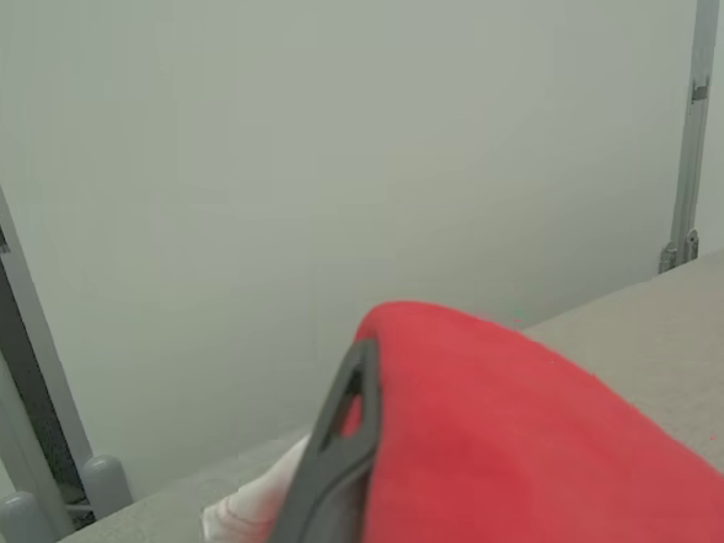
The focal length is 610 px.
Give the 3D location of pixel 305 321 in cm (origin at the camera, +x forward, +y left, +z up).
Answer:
(70.9, 6.7, -6.0)

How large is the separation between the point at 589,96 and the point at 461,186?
26.9 centimetres

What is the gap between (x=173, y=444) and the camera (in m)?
0.654

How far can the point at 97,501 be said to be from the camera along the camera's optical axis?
613mm

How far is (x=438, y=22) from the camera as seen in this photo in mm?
703

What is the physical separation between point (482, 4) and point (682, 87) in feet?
1.629

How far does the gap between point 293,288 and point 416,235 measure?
18.0cm

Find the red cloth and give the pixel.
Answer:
(593, 528)

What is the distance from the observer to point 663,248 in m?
1.131

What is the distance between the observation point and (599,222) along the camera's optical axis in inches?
38.82

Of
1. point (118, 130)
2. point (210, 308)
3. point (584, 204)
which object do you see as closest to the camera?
point (118, 130)

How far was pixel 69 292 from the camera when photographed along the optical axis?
0.556m

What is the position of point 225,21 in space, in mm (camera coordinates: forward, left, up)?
(573, 124, 227)

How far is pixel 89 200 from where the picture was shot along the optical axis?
1.792 feet

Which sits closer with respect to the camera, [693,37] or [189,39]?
[189,39]

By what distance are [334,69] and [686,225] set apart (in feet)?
2.777

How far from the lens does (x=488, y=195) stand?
2.704 feet

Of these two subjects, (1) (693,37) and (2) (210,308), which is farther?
(1) (693,37)
